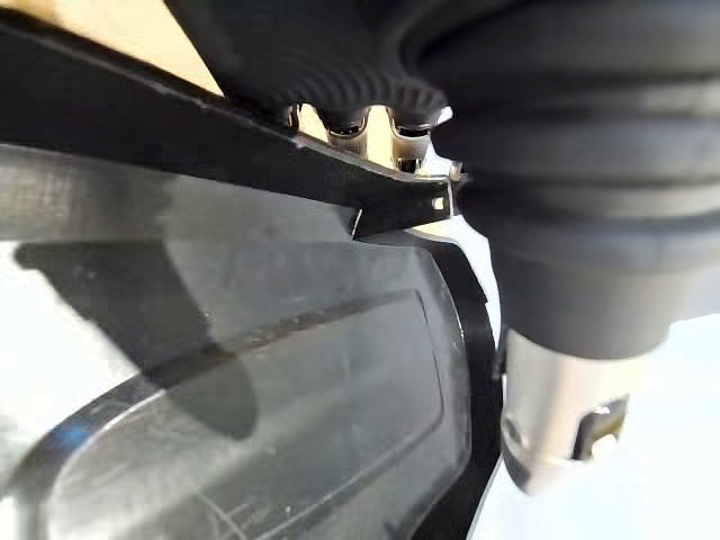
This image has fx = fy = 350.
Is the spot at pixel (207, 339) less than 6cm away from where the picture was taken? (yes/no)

No

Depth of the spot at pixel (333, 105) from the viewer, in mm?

I'd say 80mm.

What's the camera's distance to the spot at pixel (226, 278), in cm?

It's about 13.6cm away.

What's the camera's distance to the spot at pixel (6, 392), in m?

The spot at pixel (6, 392) sits about 0.089m away.

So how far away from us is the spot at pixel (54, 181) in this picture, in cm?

I'd say 9.7cm.

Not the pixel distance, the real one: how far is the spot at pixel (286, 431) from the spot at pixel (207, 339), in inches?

Close to 2.2in.

